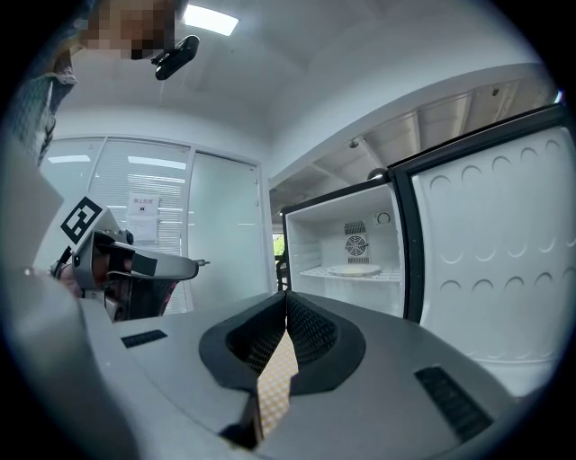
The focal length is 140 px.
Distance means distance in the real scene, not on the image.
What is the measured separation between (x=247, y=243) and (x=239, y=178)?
34.32 inches

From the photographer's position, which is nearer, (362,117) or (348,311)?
(348,311)

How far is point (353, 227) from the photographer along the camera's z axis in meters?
0.535

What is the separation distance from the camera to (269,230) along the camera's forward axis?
182.2 centimetres

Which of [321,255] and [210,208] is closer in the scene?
[321,255]

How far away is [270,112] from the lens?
213.1 cm

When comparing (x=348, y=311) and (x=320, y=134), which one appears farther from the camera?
(x=320, y=134)

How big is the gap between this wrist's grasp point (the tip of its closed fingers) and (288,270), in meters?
0.423

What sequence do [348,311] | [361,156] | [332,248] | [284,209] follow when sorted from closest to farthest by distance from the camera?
[348,311] < [284,209] < [332,248] < [361,156]

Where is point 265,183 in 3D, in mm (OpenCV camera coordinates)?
(-340, -637, 1919)

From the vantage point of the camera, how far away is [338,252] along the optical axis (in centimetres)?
58.1

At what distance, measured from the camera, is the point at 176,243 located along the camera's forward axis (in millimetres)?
1103

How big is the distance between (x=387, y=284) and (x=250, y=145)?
2.267 metres

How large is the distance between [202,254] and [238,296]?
2.050 feet

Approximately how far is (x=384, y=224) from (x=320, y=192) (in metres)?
4.284

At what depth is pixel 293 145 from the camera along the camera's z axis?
5.472 ft

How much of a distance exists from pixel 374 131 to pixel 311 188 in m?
2.509

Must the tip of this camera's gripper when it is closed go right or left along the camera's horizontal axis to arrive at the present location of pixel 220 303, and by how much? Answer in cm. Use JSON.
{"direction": "left", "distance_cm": 73.7}

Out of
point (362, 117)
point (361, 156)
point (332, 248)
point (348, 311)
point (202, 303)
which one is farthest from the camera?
point (361, 156)

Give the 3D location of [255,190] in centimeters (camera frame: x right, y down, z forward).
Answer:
(-46.5, -52.4, 184.2)

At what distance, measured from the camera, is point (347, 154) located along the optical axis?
3249mm

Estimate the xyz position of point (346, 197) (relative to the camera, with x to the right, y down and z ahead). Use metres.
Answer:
(0.158, -0.083, 0.352)

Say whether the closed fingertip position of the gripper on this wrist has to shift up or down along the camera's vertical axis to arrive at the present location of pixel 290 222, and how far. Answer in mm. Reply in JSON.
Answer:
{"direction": "up", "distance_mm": 72}

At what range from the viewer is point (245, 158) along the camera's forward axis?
1.759 meters

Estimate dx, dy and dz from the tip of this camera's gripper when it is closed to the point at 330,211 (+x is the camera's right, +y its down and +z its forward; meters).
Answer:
(0.162, -0.111, 0.376)

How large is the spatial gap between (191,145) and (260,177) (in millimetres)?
1006

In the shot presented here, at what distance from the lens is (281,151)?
187.0 centimetres
